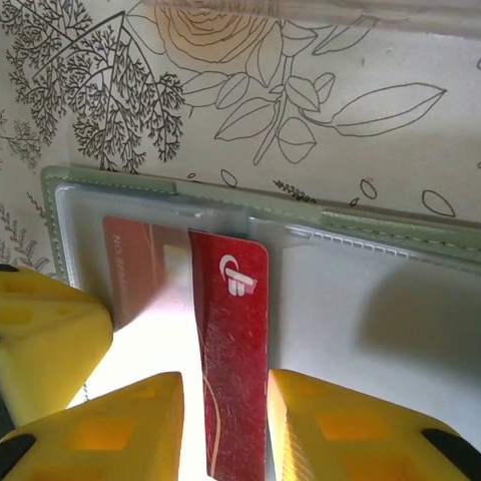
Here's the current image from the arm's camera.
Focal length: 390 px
* **gripper advance to level with the red credit card at <228, 265>:** 1.7cm
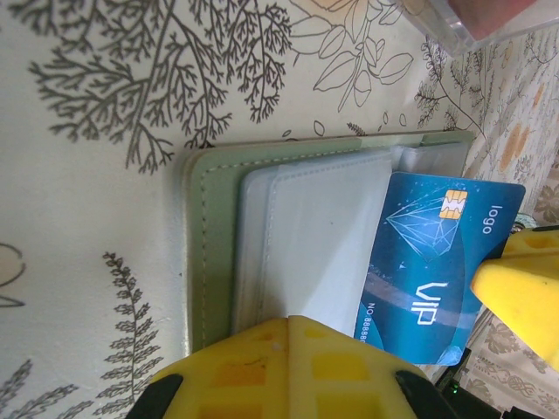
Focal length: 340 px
* **gripper advance to level with the blue credit card at <443, 224>:** 3.8cm
